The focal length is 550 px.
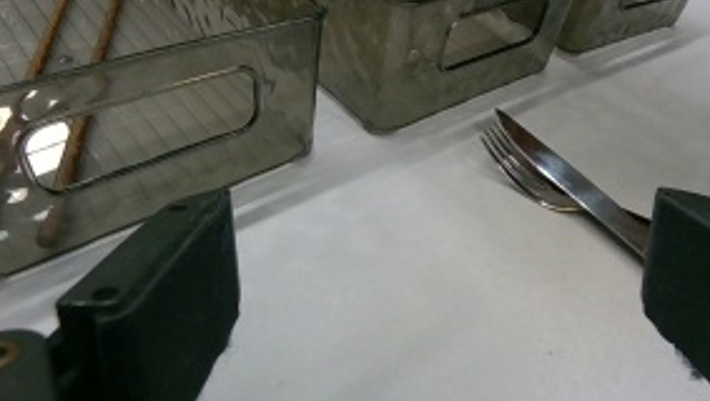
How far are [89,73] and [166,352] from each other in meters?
0.13

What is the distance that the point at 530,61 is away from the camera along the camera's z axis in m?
0.33

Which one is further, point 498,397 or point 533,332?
point 533,332

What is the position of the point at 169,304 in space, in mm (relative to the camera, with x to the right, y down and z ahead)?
(-24, 14, 74)

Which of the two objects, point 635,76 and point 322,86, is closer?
point 322,86

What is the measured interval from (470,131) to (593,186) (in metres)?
0.07

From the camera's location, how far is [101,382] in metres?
0.07

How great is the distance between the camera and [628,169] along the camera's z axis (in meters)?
0.29

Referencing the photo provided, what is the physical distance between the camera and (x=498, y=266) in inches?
9.18

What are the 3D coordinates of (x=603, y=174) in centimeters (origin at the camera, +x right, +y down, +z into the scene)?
(13.5, -1.4, 28.5)

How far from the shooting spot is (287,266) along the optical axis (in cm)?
22.3

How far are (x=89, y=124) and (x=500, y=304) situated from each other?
0.21m

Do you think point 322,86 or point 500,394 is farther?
point 322,86

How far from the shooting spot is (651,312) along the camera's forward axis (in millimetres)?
93

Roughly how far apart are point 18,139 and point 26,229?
0.126 ft

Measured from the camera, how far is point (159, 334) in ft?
0.23

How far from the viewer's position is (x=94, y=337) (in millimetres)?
65

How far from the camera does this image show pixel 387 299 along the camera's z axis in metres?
0.22

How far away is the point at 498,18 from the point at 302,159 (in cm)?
15.4

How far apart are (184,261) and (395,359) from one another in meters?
0.13

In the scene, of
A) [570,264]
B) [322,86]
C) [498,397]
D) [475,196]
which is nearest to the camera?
[498,397]

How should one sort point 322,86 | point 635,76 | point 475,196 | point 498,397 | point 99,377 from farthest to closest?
point 635,76, point 322,86, point 475,196, point 498,397, point 99,377

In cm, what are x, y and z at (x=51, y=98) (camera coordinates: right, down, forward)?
(-9.2, -3.1, 17.3)
